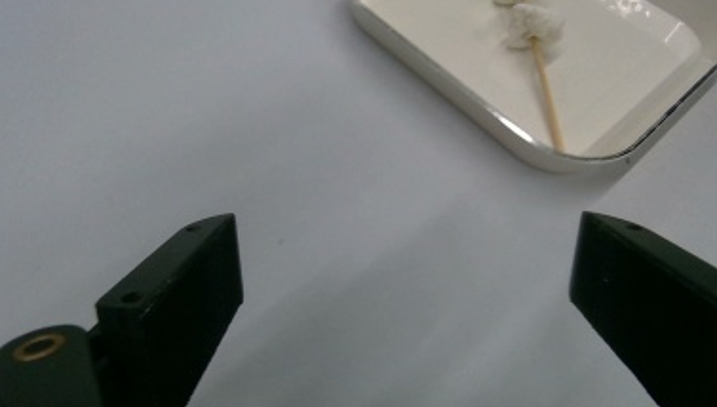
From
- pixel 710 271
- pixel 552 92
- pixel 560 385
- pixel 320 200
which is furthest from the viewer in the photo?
pixel 552 92

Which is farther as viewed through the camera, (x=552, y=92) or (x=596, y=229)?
(x=552, y=92)

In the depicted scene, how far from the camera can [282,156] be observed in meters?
0.159

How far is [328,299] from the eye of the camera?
0.437ft

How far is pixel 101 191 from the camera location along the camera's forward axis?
14.8 cm

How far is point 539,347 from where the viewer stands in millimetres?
129

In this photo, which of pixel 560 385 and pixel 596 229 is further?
pixel 560 385

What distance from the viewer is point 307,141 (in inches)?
6.44

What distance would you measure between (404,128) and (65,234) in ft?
0.419

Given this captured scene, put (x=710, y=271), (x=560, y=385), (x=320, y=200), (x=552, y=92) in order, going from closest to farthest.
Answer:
(x=710, y=271), (x=560, y=385), (x=320, y=200), (x=552, y=92)

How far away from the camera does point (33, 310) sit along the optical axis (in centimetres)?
12.6

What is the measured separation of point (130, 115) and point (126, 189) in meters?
0.035

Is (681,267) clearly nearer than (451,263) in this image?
Yes

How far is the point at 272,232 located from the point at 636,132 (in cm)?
15.5

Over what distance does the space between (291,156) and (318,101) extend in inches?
1.17

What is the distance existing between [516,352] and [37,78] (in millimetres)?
211

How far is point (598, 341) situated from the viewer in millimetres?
131

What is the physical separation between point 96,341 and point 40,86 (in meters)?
0.156

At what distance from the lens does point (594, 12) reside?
211mm

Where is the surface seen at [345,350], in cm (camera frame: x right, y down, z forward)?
(-0.4, 4.5, 12.6)

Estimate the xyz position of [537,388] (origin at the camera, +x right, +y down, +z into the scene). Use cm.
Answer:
(5.4, 5.6, 12.3)

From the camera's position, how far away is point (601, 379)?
12.5 centimetres

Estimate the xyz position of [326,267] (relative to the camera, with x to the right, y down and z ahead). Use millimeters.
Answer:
(-11, 21, 138)
